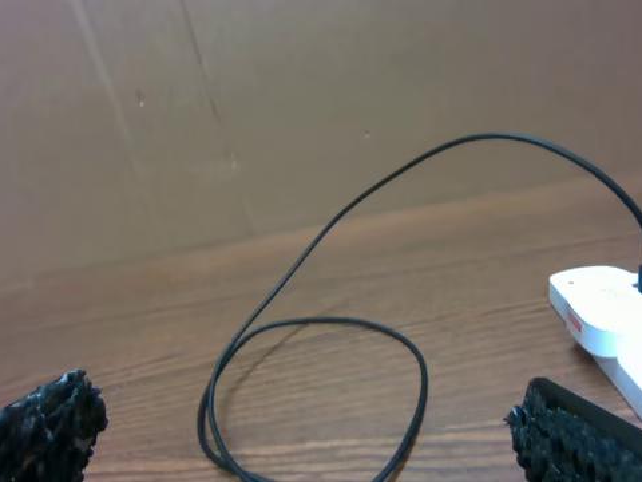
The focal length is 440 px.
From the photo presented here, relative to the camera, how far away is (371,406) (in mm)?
324

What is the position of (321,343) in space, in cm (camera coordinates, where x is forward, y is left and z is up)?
(40.0, -0.1, -9.4)

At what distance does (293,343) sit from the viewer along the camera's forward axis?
40.9 centimetres

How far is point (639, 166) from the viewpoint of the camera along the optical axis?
578mm

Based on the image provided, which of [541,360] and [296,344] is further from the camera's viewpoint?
[296,344]

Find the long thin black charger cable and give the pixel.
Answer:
(486, 137)

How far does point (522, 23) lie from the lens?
20.59 inches

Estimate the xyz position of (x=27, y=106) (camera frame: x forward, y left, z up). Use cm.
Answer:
(60.1, 41.5, 19.0)

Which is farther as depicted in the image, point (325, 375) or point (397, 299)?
point (397, 299)

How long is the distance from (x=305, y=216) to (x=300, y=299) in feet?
0.64

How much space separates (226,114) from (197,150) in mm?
69

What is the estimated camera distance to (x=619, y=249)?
426mm

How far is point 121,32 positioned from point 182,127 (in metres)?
0.14

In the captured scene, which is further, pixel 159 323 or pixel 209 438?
pixel 159 323

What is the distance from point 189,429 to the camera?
0.34m

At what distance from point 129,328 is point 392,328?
310 millimetres

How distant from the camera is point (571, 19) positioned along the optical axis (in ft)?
1.70

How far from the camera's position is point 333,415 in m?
0.32
